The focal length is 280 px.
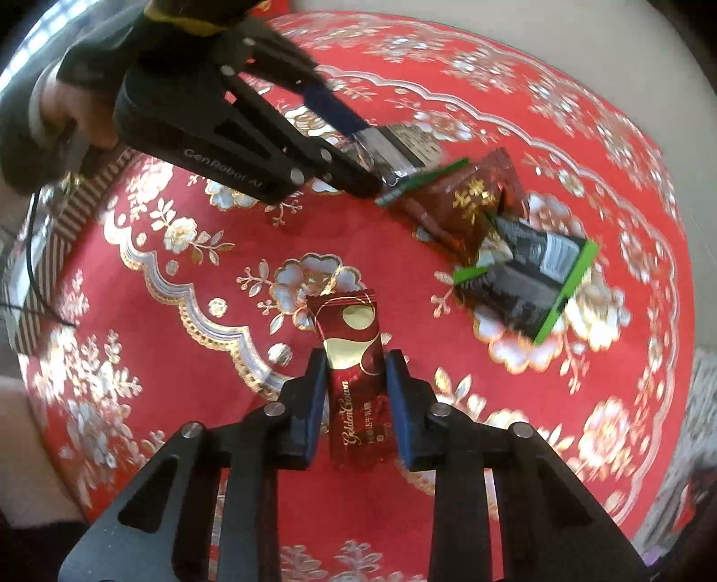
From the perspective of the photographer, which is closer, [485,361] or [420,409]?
[420,409]

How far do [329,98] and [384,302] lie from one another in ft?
0.41

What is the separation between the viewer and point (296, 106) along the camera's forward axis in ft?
0.66

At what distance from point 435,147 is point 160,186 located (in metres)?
0.22

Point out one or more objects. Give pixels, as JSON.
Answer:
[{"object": "striped box", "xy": [49, 233]}]

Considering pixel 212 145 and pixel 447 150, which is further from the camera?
pixel 447 150

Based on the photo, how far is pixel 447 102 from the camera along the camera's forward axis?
19.6 cm

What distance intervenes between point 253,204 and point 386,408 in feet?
0.47

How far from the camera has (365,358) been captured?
0.12m

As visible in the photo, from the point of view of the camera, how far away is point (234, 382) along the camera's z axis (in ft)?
0.42

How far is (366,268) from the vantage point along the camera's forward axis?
146mm

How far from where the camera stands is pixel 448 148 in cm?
17.4

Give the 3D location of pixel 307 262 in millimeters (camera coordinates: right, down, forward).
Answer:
(-26, -17, 149)

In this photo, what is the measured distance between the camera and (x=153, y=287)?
0.496 feet

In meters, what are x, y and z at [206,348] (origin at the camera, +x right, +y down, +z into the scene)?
(-0.083, 0.031, 0.136)

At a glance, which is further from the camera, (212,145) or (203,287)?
(203,287)

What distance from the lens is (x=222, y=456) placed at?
6.5 centimetres

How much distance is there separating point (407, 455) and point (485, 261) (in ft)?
0.31
